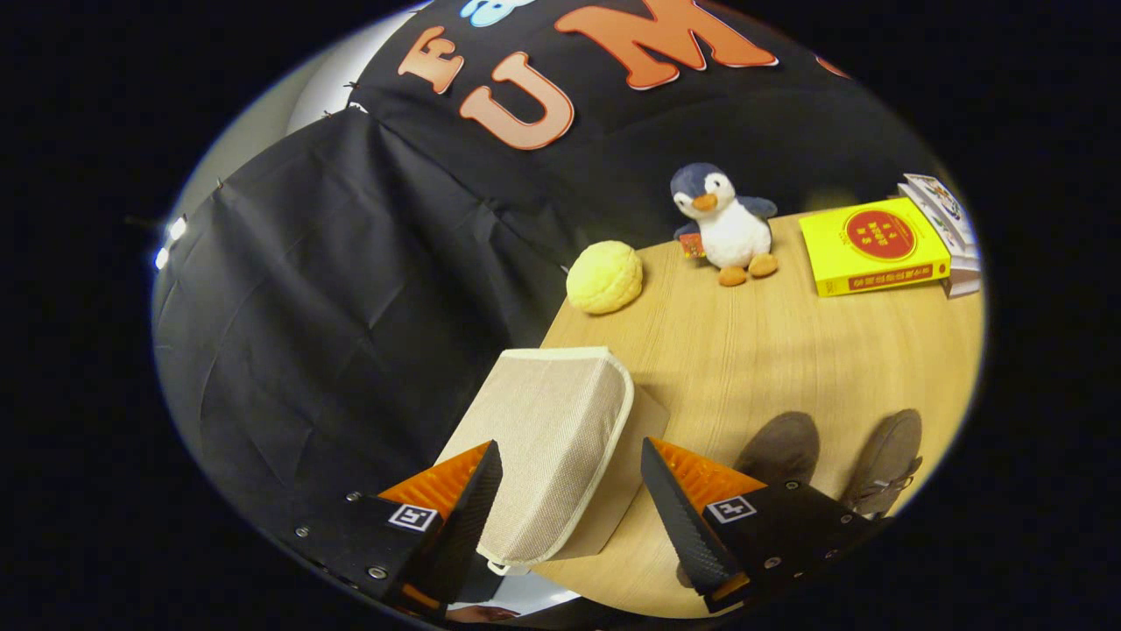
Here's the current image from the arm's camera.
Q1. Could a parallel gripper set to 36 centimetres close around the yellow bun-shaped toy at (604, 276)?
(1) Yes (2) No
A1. 1

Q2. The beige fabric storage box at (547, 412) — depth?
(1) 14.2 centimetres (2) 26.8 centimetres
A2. 2

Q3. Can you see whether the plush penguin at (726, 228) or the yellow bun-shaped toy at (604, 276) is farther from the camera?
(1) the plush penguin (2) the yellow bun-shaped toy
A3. 2

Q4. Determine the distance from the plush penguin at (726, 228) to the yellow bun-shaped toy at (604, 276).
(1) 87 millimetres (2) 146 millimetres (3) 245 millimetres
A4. 3

